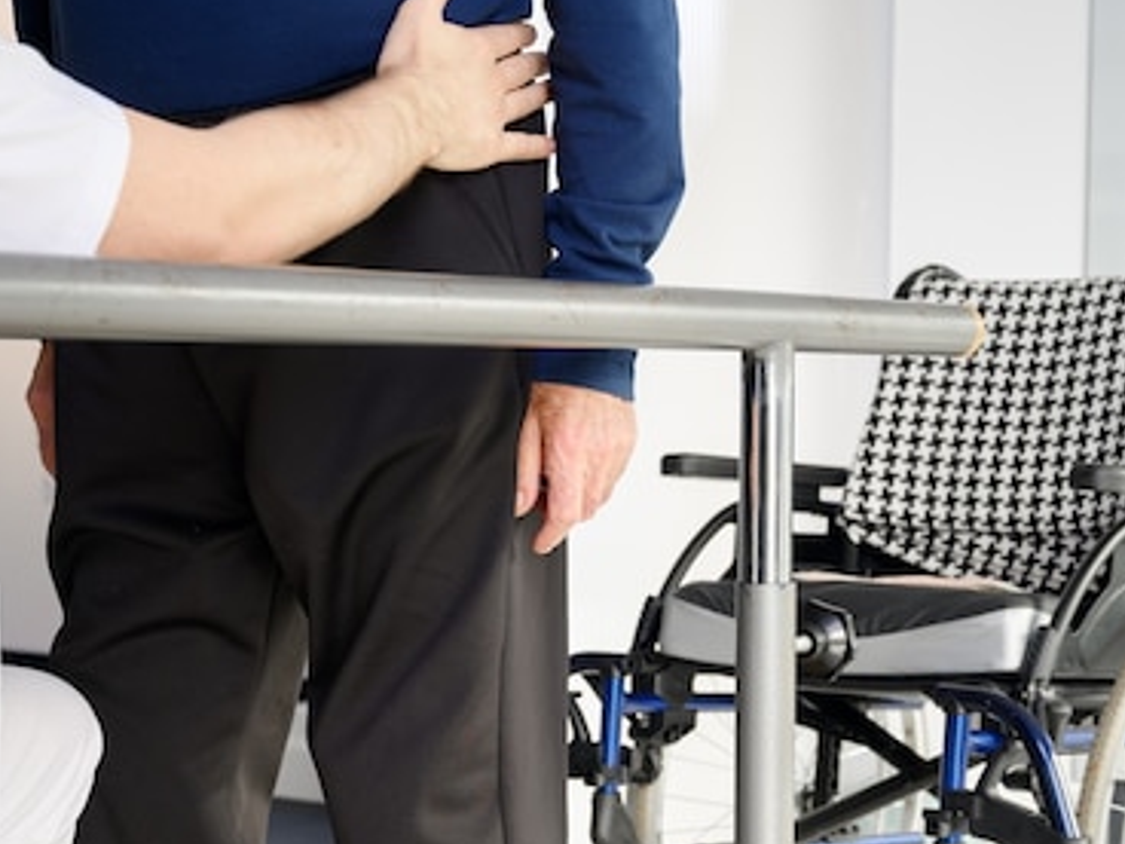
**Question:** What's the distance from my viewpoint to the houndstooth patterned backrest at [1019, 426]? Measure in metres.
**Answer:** Maybe 4.402m.

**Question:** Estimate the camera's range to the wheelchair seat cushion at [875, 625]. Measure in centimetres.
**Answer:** It's roughly 395.6cm from the lens.

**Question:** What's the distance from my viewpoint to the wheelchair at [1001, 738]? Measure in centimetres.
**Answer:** The camera is 390.4cm from the wheelchair at [1001, 738].

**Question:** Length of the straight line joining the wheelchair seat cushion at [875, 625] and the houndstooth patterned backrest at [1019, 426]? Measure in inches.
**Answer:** Looks like 21.6in.

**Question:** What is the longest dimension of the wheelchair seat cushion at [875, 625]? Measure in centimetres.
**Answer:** I'd say 39.9cm.

